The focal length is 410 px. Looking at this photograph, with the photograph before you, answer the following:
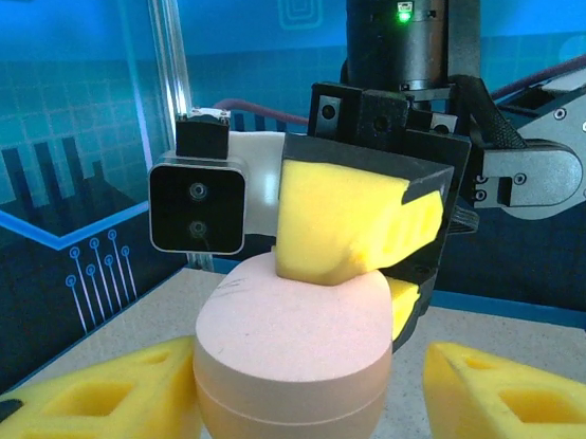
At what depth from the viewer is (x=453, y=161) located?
0.462 feet

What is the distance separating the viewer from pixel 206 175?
0.17 m

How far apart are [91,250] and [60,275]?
61 mm

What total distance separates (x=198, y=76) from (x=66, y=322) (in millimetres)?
472

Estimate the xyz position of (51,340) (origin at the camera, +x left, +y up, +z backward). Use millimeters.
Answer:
(357, -178, -623)

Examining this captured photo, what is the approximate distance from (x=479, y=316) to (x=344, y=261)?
1.998ft

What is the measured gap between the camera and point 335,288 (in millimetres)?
92

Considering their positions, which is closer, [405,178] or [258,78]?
[405,178]

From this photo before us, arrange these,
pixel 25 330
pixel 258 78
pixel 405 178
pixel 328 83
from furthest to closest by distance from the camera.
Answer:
1. pixel 258 78
2. pixel 25 330
3. pixel 328 83
4. pixel 405 178

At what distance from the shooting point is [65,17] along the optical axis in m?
0.59

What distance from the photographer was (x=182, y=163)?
0.571ft

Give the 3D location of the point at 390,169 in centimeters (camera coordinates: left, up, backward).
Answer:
(-2.6, 1.3, -10.8)

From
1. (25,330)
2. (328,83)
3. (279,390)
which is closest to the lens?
(279,390)

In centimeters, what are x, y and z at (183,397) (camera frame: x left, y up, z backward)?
(2.0, -3.2, -7.6)

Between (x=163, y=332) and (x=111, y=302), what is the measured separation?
13.7 cm

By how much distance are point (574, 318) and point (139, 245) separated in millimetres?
741

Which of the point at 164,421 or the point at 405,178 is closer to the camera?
the point at 164,421

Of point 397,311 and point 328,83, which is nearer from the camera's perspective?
point 397,311

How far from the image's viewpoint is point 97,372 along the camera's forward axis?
0.07m

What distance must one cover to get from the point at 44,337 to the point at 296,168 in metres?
0.65

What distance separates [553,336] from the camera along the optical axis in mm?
560

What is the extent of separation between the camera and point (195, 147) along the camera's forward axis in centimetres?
18.1

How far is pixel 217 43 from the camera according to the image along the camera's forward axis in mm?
726
